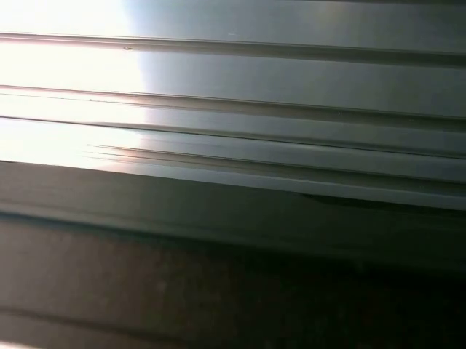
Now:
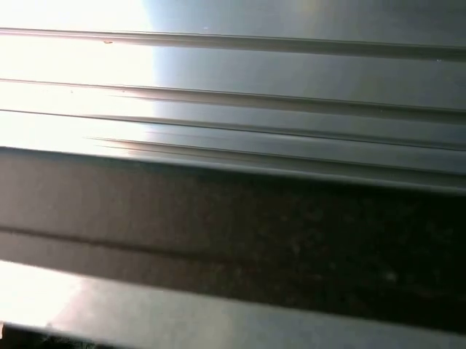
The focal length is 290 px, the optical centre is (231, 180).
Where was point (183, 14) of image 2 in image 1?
[210, 22]
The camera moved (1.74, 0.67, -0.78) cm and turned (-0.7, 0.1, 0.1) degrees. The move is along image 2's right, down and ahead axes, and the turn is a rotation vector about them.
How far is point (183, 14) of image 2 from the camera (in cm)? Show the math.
In image 1: (210, 22)
Lens distortion: small
With the camera's turn undone = (210, 22) rotated by (0.7, -0.1, -0.1) degrees = (209, 17)
Parallax in x = 209 − 183 = 26 px
Pixels from centre = 209 − 231 = -22 px
Depth = (focal length × move right − pixels from centre × move ahead) / parallax = (290 × 1.74 − (-22) × (-0.78)) / 26 = (504.6 − 17.16) / 26 = 487.44 / 26 = 18.7 cm
